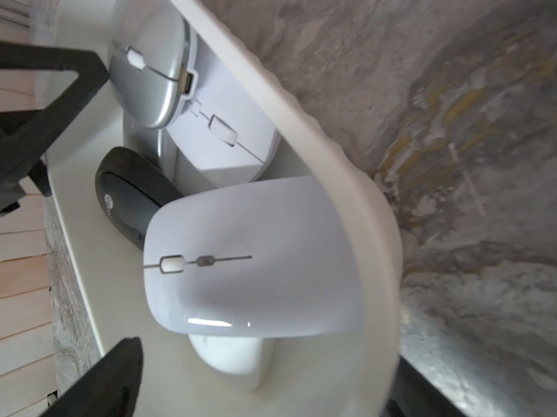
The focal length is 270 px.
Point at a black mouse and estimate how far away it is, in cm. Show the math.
Location: (134, 189)
Edge pixels: (109, 220), (154, 166)
Size in the image = √((154 - 109)² + (220 - 166)²) = 70 px
True size ≈ 4.6 cm
Depth = focal length · true size / size in the image = 270 · 4.6 / 70 = 17.7 cm
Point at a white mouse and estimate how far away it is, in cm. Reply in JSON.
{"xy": [223, 133], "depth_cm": 14.4}
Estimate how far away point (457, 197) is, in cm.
9.6
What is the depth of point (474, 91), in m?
0.09
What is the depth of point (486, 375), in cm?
9.3
